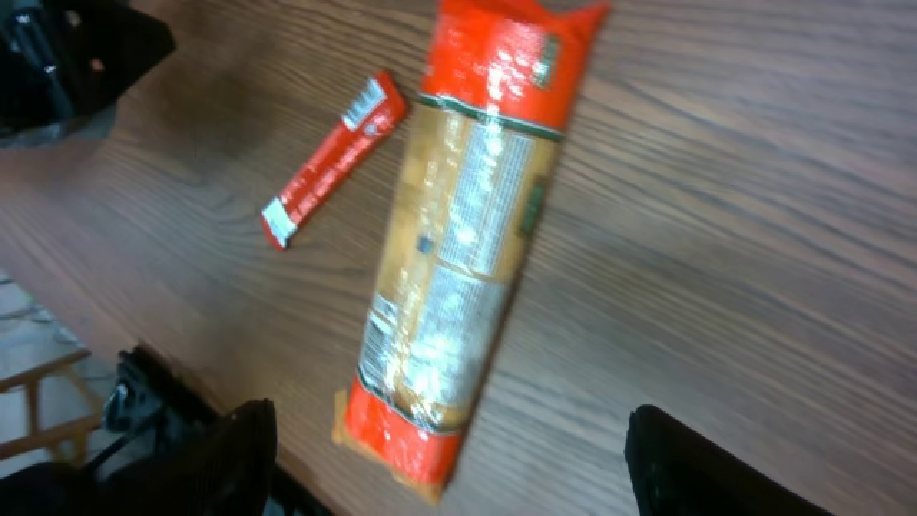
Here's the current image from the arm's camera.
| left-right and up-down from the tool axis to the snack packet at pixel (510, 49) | 1.0 inches to the right / 2.7 inches up |
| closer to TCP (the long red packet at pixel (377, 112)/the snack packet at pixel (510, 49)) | the snack packet |
